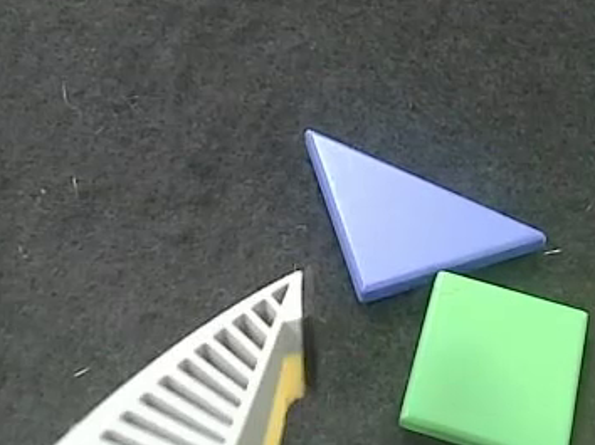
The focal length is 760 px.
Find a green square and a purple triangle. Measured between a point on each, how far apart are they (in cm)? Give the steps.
Green square: at (498, 368), depth: about 16.3 cm
Purple triangle: at (410, 222), depth: about 18.2 cm
Offset in the image plane: about 3.4 cm
Depth offset = 18.2 - 16.3 = 1.9 cm
Straight-line distance = sqrt(offset in the image plane^2 + depth offset^2) = sqrt(3.4^2 + 1.9^2) = 3.9 cm
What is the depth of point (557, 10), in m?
0.23
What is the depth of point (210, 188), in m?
0.20
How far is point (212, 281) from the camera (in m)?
0.18
